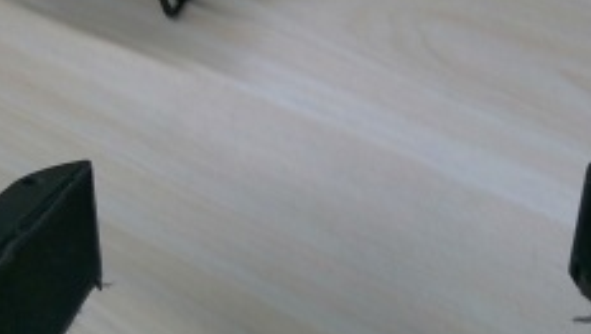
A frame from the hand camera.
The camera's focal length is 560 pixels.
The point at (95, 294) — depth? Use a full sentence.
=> From the lens, the point at (95, 294) is about 22.1 centimeters away.
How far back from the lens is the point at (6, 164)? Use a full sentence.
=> The point at (6, 164) appears at a camera distance of 24.7 centimeters.
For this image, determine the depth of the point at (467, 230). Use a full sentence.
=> Along the camera's viewing axis, the point at (467, 230) is 22.4 centimeters out.
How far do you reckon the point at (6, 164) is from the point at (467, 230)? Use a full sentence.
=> In the real scene, the point at (6, 164) and the point at (467, 230) are separated by 20.3 centimeters, point to point.
